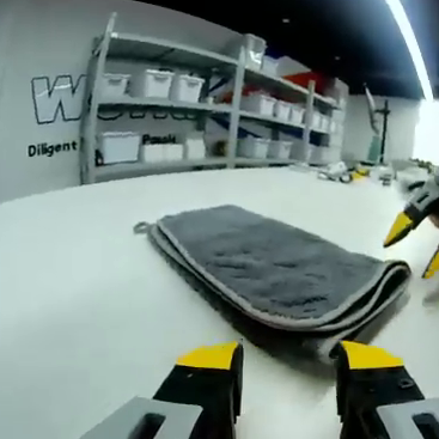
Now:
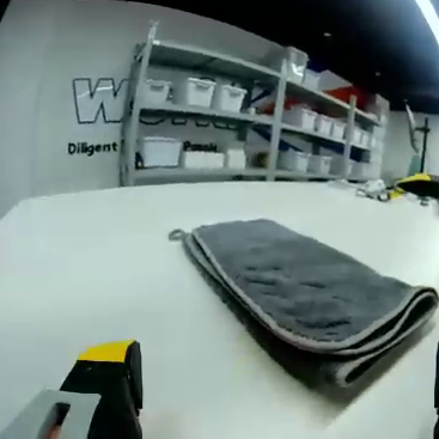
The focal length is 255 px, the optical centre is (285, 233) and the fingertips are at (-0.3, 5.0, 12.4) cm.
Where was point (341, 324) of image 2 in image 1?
[318, 300]
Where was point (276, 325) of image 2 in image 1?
[252, 308]
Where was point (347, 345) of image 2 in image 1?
[325, 320]
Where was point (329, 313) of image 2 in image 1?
[304, 291]
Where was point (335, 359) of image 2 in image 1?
[316, 335]
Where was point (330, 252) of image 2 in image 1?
[299, 234]
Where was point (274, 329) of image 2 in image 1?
[249, 311]
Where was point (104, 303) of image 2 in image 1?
[77, 302]
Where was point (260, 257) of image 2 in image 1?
[228, 242]
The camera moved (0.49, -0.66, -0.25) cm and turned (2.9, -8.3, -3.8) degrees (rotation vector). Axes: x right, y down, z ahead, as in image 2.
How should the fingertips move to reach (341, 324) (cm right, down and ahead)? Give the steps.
In image 1: (318, 300)
Lens distortion: too large to triangulate
Depth by eye ≈ 19.5 cm
Right of the camera ≈ 4.6 cm
Down from the camera ≈ 7.4 cm
Offset = (right, down, depth) - fingertips = (4.6, 7.4, 19.5) - (-0.3, 5.0, 12.4) = (4.9, 2.4, 7.1) cm
If I closed now, would that point be between the fingertips? no
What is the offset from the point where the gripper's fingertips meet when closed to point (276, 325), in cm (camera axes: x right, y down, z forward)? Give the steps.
In image 1: (252, 308)
Lens distortion: small
Without the rotation = (252, 308) rotated by (-2.9, 8.3, 3.8) degrees = (284, 320)
Parallax in x = 284 - 276 = 8 px, too small to triangulate
Depth by eye ≈ 19.4 cm
Right of the camera ≈ -0.7 cm
Down from the camera ≈ 7.4 cm
Offset = (right, down, depth) - fingertips = (-0.7, 7.4, 19.4) - (-0.3, 5.0, 12.4) = (-0.4, 2.4, 7.0) cm
If I closed now, would that point be between the fingertips? no
